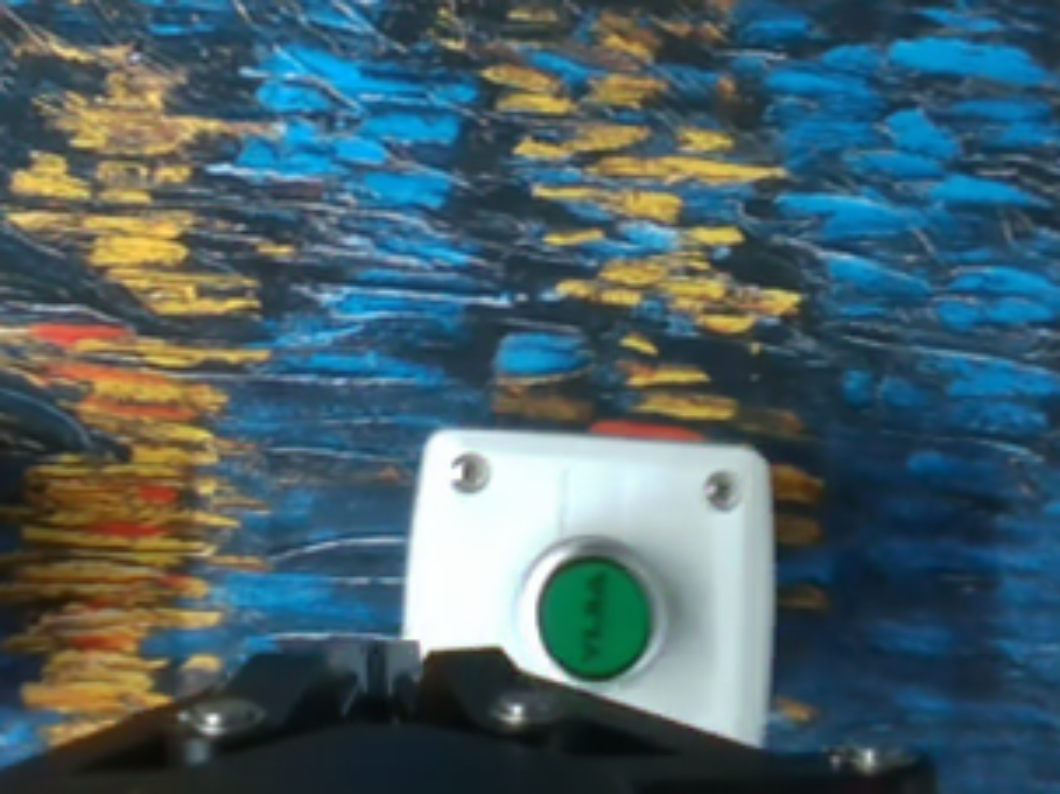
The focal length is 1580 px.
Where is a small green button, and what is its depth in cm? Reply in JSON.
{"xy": [592, 610], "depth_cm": 31.3}
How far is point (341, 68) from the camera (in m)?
0.414
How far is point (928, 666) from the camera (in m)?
0.392
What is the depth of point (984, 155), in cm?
40.7
